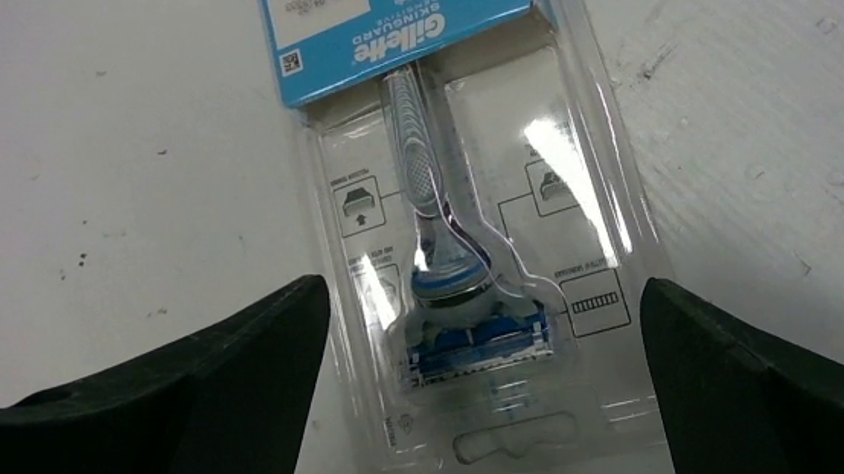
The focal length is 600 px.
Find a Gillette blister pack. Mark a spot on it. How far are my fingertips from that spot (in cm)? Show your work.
Where the fingertips would meet: at (472, 280), depth ≈ 14.9 cm
Gillette blister pack: at (492, 252), depth ≈ 17.2 cm
Forward = object depth − fingertip depth = 17.2 − 14.9 = 2.3 cm
Right of the fingertips ≈ 0.5 cm
Down from the fingertips ≈ -0.5 cm
Distance = √(forward² + right² + down²) = √(2.3² + 0.5² + (-0.5)²) = 2.4 cm
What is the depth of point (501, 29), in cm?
16.8
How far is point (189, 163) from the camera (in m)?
0.21
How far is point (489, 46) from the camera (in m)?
0.18
